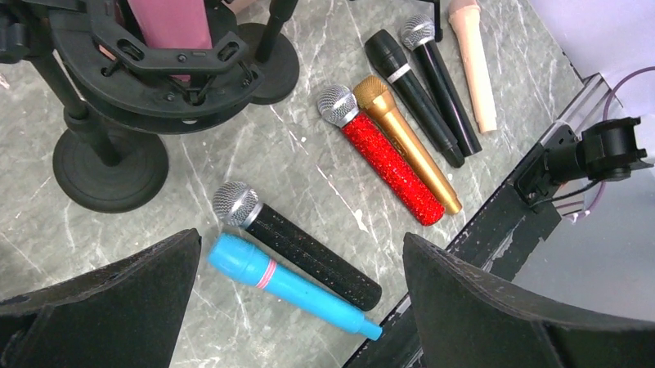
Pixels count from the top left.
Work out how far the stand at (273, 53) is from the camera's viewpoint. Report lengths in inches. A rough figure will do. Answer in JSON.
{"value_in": 18}
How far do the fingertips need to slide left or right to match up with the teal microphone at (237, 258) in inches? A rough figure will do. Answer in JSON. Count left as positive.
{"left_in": 3}
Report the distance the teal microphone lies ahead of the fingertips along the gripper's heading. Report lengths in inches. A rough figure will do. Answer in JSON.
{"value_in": 4}
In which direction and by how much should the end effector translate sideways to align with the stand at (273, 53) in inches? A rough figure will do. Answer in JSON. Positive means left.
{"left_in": 2}
